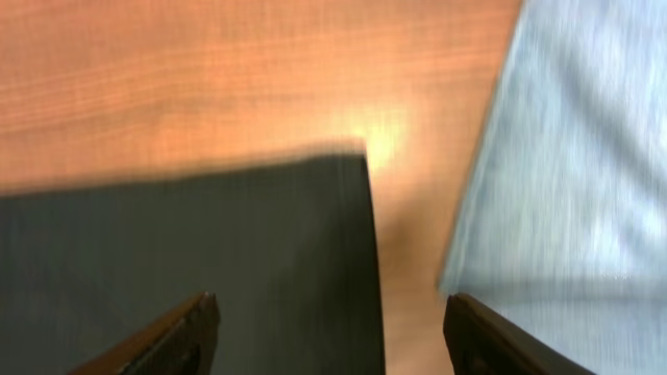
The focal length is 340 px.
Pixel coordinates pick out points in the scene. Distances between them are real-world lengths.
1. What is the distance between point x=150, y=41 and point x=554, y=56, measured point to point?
Point x=554, y=56 lies at a distance from point x=150, y=41 of about 0.247 m.
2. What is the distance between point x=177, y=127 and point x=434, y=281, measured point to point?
Point x=434, y=281 lies at a distance from point x=177, y=127 of about 0.187 m.
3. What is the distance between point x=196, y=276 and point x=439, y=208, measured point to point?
Point x=439, y=208 lies at a distance from point x=196, y=276 of about 0.157 m.
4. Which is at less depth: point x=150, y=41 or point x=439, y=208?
Depth-wise, of point x=150, y=41 and point x=439, y=208, the nearer is point x=439, y=208.
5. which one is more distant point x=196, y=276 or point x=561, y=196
In this photo, of point x=196, y=276 and point x=561, y=196, the more distant one is point x=196, y=276.
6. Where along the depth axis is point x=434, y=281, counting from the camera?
Point x=434, y=281 sits 0.194 m from the camera.
